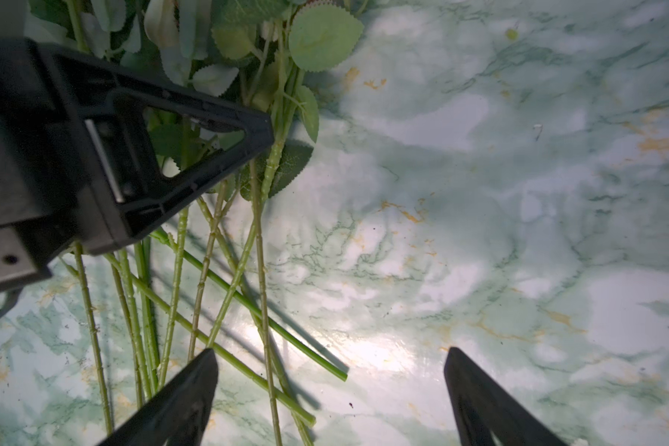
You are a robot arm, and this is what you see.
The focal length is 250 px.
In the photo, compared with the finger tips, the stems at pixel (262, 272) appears higher.
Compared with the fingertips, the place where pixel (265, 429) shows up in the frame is lower.
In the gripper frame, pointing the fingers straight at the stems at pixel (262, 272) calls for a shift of 4.6 cm left and 2.5 cm down.
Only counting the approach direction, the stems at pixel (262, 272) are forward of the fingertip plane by 8.3 cm.
